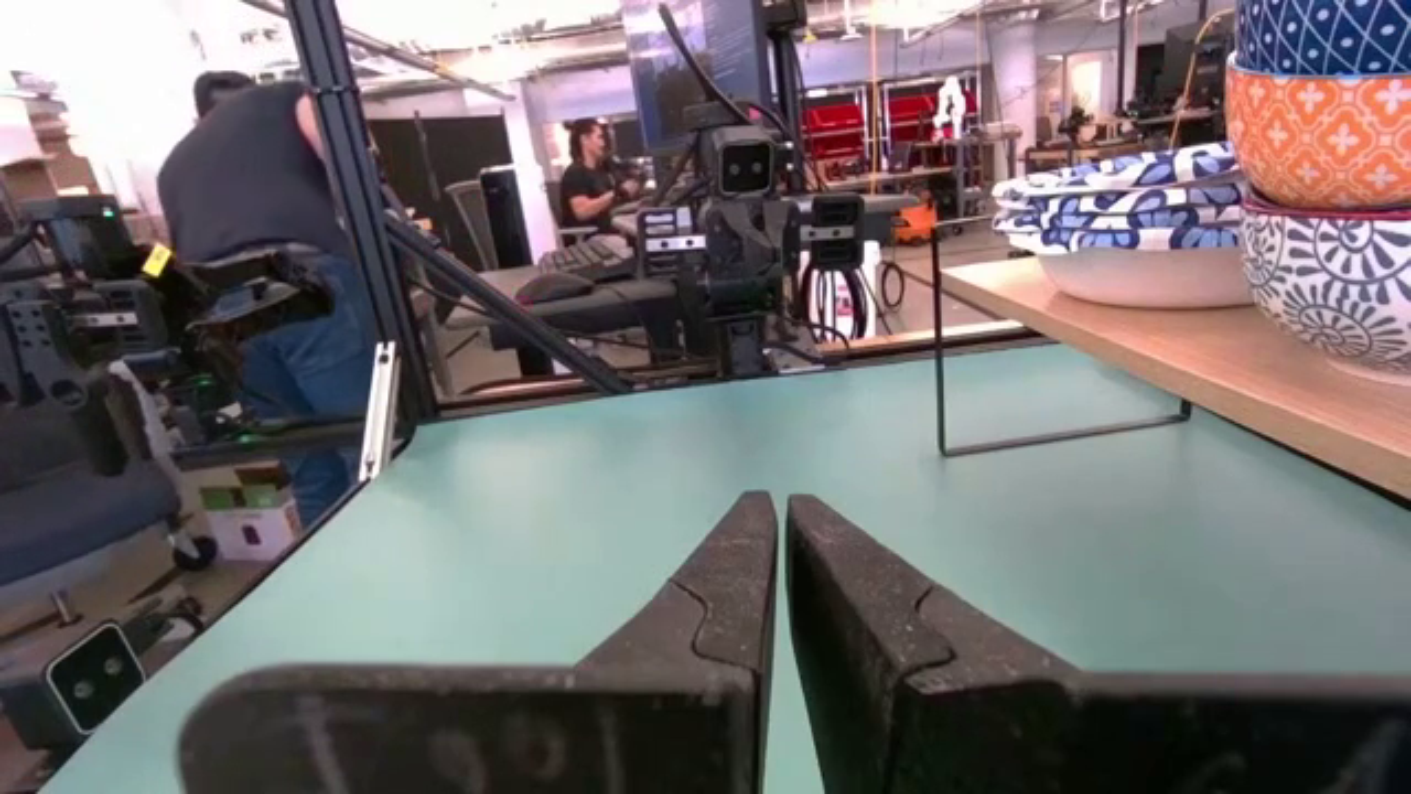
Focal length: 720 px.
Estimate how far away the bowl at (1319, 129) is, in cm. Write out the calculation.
Actual size ≈ 3.8 cm
Opposite edges: (1318, 78), (1318, 206)
Size in the image = 206 - 78 = 128 px
Depth = focal length × actual size / size in the image = 720 × 3.8 / 128 = 21.4 cm
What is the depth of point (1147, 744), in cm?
3.5
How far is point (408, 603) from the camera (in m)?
0.480
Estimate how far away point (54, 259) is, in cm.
75.9
